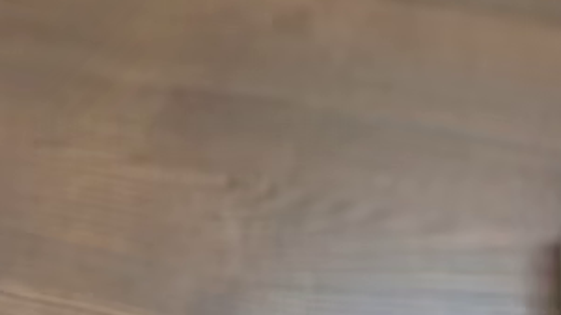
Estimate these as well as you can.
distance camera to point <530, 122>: 55 centimetres
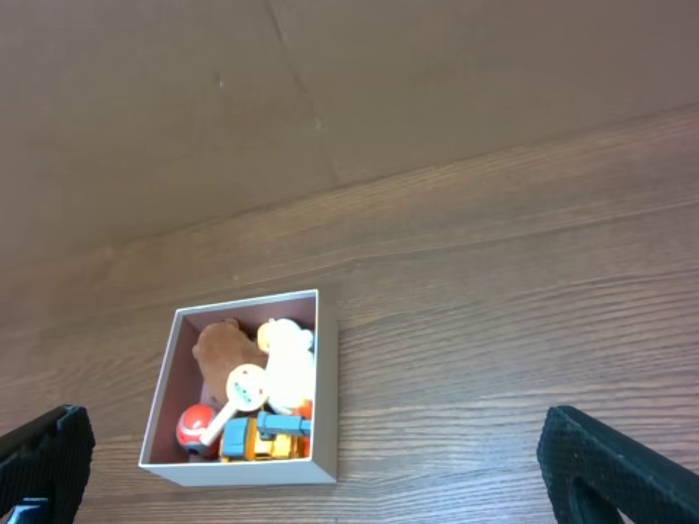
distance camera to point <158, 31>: 55 centimetres
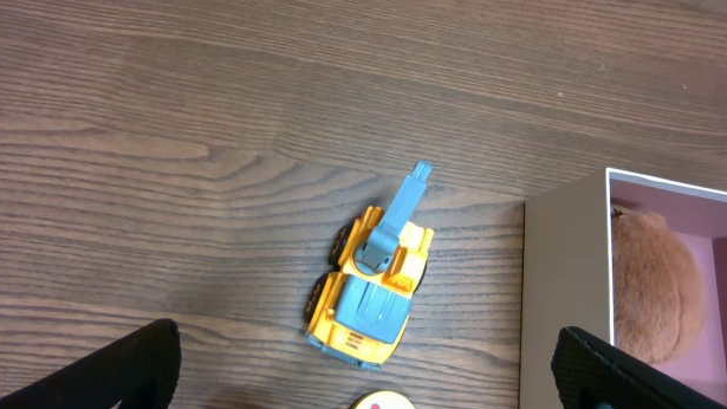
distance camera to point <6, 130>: 27 centimetres
